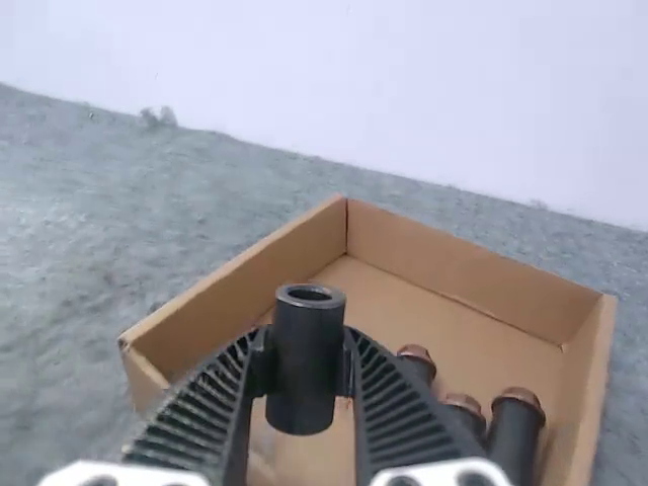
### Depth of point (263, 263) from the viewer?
Around 22.6cm

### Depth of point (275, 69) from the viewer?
Around 39.1cm

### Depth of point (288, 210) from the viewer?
Around 33.8cm

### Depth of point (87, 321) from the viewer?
Around 23.4cm

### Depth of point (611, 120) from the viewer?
Around 31.5cm

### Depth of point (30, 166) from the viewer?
Around 37.2cm

